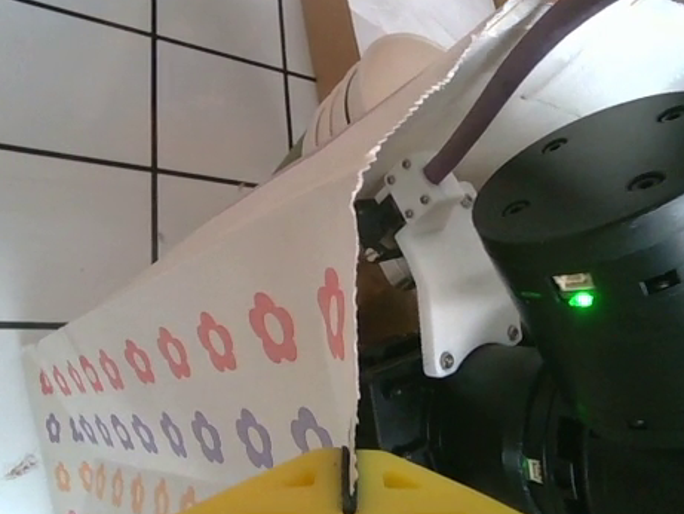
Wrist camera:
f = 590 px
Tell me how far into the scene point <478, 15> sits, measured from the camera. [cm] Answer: Around 55.2 centimetres.
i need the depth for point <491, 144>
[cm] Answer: 19.3 centimetres from the camera.
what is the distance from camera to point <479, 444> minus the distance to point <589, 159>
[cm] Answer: Point <479, 444> is 6.2 centimetres farther back.
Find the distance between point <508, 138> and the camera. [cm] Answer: Point <508, 138> sits about 19.1 centimetres away.
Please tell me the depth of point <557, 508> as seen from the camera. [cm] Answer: Somewhere near 17.1 centimetres.
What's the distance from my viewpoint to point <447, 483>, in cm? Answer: Maybe 7.9 centimetres.
